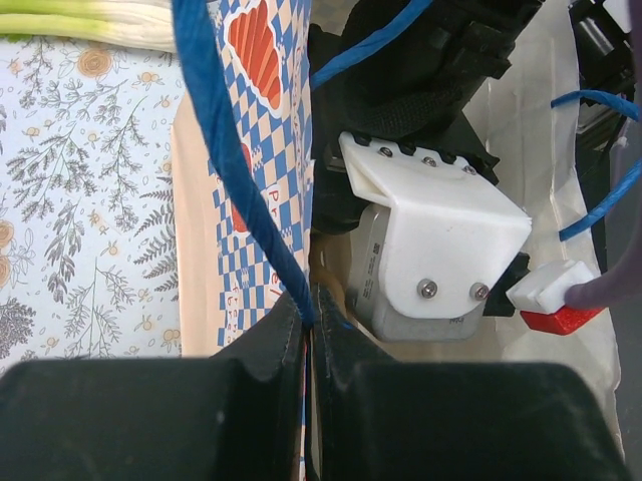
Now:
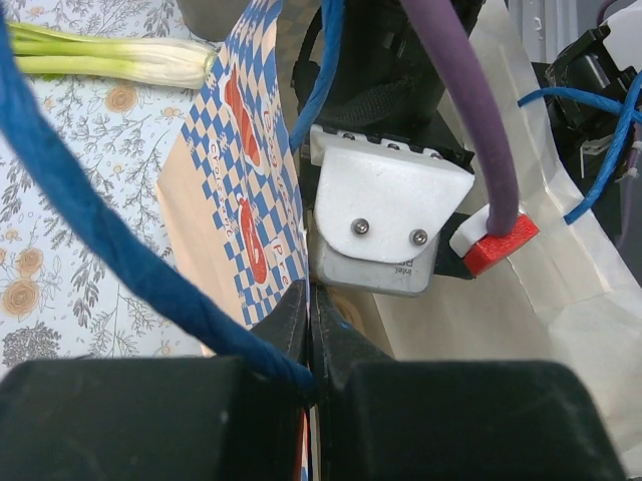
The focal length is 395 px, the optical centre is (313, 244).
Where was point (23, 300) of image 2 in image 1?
out of view
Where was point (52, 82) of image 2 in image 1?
[18, 44]
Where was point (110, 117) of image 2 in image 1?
[83, 82]
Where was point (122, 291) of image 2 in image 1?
[100, 264]
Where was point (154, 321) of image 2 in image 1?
[135, 295]
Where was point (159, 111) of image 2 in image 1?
[136, 76]
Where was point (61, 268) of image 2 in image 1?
[34, 241]
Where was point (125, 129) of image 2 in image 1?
[100, 95]
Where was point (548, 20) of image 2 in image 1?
out of view
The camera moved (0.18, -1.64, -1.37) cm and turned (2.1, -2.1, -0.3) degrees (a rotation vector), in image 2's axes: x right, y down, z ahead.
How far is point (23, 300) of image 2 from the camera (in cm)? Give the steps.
In image 1: out of view, so can't triangulate
Estimated depth ≈ 42.9 cm
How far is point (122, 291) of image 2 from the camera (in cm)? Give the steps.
In image 1: (100, 264)
Lens distortion: small
Corrected for the turn = (100, 264) rotated by (-2.1, 2.1, 0.3) degrees = (118, 277)
Parallax in y = 277 − 291 = -14 px
Pixels from centre = 277 − 244 = 33 px
Depth = (focal length × move down − pixels from centre × move ahead) ÷ parallax = (395 × (-1.64) − 33 × (-1.37)) ÷ (-14) = (-647.8 − (-45.21)) ÷ (-14) = -602.59 ÷ (-14) = 43.0 cm
